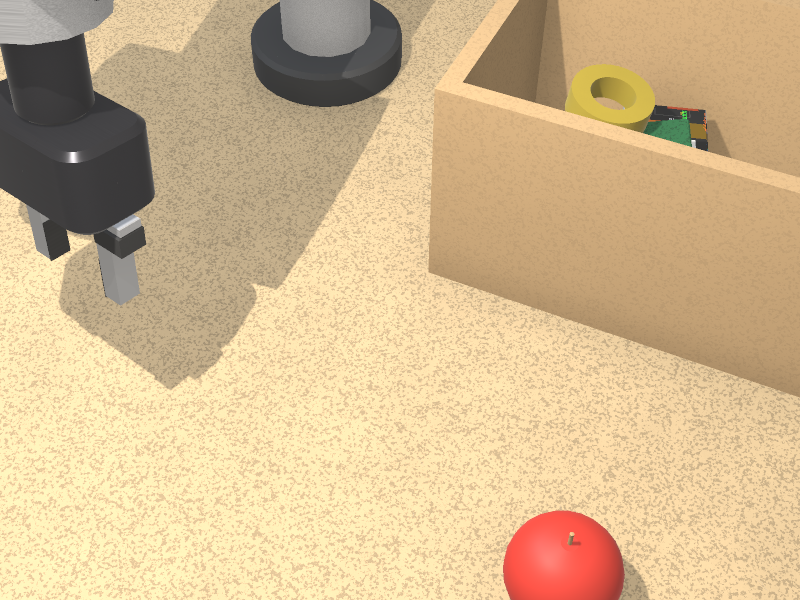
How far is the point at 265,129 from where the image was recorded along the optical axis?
94.1cm

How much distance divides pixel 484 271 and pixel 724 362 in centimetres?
17.8

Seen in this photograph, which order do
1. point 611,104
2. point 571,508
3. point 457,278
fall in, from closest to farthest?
point 571,508 < point 457,278 < point 611,104

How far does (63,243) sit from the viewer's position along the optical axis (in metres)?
0.684

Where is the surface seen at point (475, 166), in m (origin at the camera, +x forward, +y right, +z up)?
(0.736, 0.050, 0.088)

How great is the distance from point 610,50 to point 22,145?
0.462 m

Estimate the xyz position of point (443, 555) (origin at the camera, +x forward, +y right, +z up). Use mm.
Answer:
(675, 26, -155)

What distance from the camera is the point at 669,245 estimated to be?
2.333ft

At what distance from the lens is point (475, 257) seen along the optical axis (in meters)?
0.798

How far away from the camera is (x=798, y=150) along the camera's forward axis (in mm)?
842

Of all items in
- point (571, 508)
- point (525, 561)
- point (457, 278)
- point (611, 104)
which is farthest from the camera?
point (611, 104)

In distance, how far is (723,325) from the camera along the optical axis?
73.9 centimetres

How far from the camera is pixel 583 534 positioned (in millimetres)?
615

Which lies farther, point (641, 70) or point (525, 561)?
point (641, 70)

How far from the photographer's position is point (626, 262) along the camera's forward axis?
29.04 inches

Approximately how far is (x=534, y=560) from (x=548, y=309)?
239mm

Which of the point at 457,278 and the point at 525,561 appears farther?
the point at 457,278

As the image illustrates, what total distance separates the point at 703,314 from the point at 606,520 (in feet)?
0.508

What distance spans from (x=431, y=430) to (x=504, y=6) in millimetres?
294

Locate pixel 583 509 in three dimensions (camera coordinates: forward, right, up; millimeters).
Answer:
(697, 115, -131)

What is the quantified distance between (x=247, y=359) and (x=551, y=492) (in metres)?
0.229

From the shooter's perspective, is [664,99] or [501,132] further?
[664,99]

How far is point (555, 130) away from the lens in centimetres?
68.6
